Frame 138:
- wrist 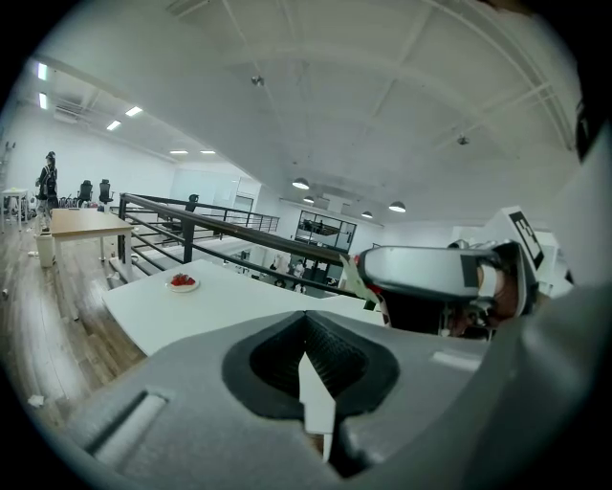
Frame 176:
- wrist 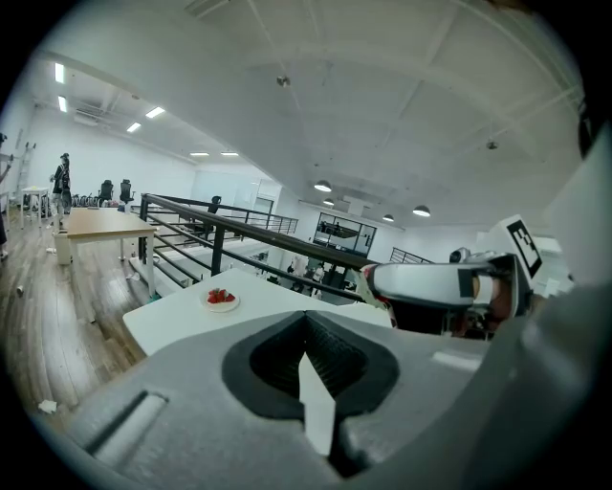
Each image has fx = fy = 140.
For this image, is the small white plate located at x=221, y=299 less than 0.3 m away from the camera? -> No.
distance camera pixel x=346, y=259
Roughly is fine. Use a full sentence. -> From where the picture was taken, pixel x=346, y=259 is about 0.8 m away.
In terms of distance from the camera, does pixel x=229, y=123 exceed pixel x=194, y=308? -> Yes.
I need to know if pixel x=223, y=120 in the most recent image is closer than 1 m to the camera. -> No.
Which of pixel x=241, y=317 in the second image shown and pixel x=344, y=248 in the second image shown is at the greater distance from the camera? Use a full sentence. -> Of the pair pixel x=241, y=317 in the second image shown and pixel x=344, y=248 in the second image shown, the one farther out is pixel x=344, y=248 in the second image shown.
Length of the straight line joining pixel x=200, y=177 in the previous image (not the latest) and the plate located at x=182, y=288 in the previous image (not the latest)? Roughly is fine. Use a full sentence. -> distance from pixel x=200, y=177 in the previous image (not the latest) to the plate located at x=182, y=288 in the previous image (not the latest) is roughly 7.0 m
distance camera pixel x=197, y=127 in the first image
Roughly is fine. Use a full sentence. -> Judging by eye, pixel x=197, y=127 in the first image is 1.7 m from the camera.
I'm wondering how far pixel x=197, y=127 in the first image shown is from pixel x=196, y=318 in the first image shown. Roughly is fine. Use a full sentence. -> Pixel x=197, y=127 in the first image shown lies at a distance from pixel x=196, y=318 in the first image shown of about 3.0 m.
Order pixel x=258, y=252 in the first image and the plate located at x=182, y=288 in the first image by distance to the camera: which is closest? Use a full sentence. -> Comparing pixel x=258, y=252 in the first image and the plate located at x=182, y=288 in the first image, the smaller distance from the camera belongs to the plate located at x=182, y=288 in the first image.
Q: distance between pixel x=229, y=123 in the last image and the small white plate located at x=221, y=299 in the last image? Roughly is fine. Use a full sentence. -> The estimated distance from the small white plate located at x=221, y=299 in the last image to pixel x=229, y=123 in the last image is 2.9 m.
